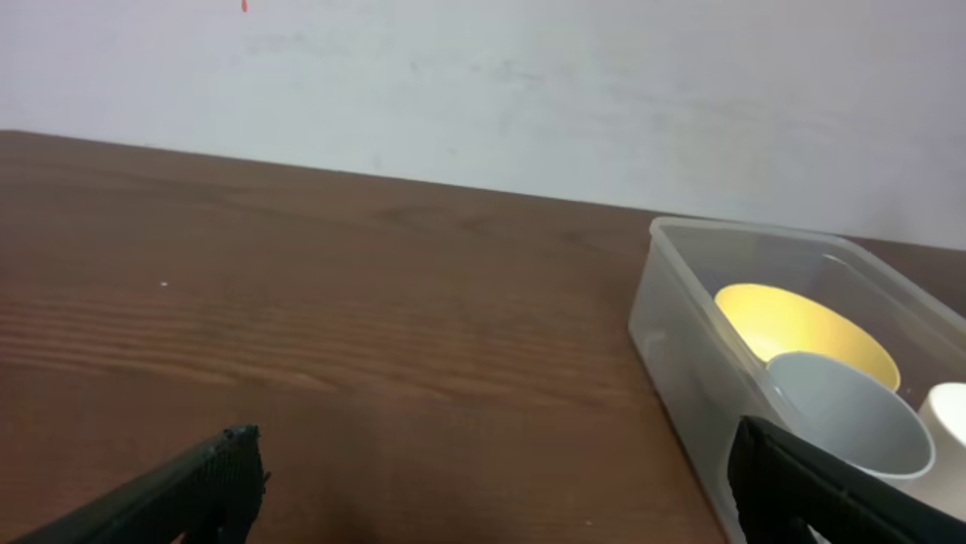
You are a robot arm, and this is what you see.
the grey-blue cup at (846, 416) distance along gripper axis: 131 millimeters.
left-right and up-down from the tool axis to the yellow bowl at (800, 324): Right: 234 millimeters and down: 121 millimeters.
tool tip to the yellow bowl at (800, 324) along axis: 239 millimeters.
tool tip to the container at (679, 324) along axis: 201 millimeters.
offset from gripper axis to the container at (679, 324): Right: 126 millimeters and down: 98 millimeters.
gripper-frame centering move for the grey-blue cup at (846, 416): Right: 195 millimeters and down: 113 millimeters.
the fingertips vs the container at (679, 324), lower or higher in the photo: Lower.
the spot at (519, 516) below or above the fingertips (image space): Below.
